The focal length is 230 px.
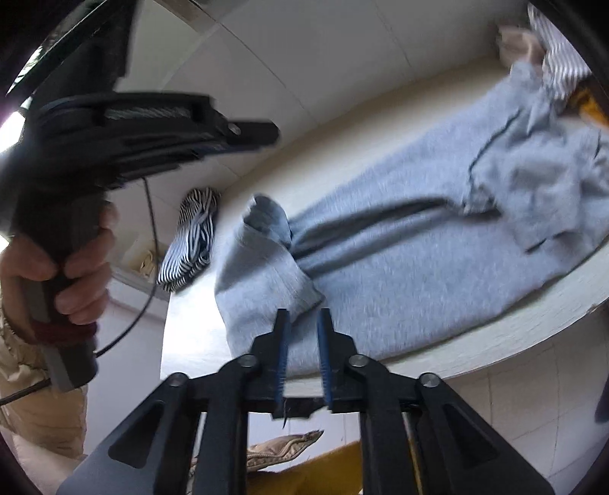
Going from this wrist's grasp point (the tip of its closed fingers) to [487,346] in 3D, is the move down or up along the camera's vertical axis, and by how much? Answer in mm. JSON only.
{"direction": "down", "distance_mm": 28}

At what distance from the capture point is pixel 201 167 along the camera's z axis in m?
0.433

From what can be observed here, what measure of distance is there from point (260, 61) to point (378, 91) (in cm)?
19.7

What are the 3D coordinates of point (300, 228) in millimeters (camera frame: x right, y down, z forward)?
(-4, -30, 259)

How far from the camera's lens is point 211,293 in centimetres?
34.7

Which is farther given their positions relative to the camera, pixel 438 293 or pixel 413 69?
pixel 413 69

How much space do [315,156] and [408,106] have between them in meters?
0.164

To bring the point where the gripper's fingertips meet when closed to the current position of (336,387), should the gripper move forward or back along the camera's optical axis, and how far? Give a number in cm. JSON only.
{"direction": "back", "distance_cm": 5.9}

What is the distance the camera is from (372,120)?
294 millimetres

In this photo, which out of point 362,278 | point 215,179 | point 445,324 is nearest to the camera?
point 445,324

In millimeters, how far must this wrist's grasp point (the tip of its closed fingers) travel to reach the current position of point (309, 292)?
71

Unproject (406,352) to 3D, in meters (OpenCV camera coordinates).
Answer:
(0.077, 0.073, 0.153)

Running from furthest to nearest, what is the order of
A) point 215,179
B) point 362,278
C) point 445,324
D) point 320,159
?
point 215,179 → point 320,159 → point 362,278 → point 445,324

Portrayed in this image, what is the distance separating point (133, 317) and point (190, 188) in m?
1.247

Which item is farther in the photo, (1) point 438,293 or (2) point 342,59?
(2) point 342,59

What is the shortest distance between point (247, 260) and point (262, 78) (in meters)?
0.287

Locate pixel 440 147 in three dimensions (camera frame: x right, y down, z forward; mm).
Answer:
(136, -108, 187)

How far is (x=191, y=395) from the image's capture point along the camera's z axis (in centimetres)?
6.3

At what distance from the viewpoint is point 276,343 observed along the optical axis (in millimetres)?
93

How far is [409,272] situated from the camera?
0.172m

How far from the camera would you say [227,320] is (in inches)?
8.95

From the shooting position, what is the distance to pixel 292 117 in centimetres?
35.5

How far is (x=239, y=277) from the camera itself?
232 millimetres

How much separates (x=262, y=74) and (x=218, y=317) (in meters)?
0.373

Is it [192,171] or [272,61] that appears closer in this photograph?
[272,61]

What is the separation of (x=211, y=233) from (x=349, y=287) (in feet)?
1.052

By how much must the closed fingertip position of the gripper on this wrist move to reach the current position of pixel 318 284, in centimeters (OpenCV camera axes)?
(1.2, -0.9, 9.1)
